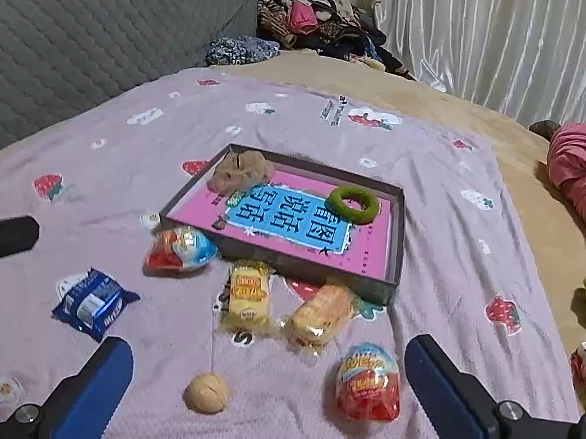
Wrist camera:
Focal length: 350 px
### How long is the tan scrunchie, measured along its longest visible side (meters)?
0.098

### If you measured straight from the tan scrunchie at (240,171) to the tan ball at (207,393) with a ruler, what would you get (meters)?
0.347

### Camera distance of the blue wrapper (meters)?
0.309

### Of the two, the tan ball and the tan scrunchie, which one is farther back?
tan scrunchie

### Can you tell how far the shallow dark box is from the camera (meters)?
0.470

